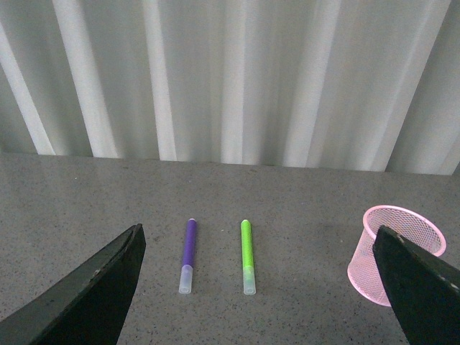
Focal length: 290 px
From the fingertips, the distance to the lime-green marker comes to 35.1 centimetres.
